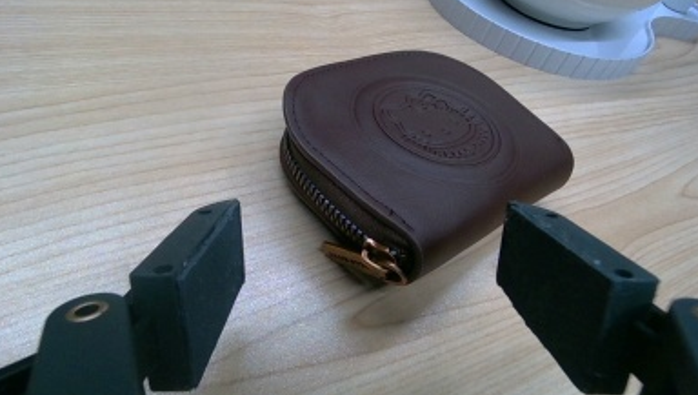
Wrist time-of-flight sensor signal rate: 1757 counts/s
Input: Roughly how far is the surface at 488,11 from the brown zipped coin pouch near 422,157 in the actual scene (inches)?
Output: Best guess: 7.0 inches.
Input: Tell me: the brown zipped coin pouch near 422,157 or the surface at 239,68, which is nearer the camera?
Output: Pretty sure it's the brown zipped coin pouch near 422,157.
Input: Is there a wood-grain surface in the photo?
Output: Yes, a pale wood-grain surface fills most of the view.
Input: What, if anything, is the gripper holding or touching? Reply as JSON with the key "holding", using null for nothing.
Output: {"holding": null}
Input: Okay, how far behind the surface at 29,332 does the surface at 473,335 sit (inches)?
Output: 1.1 inches.
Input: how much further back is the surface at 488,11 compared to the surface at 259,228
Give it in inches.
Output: Approximately 4.8 inches.
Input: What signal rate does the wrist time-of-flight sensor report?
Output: 1757 counts/s
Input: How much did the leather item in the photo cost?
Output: I can't tell its price from the photo.
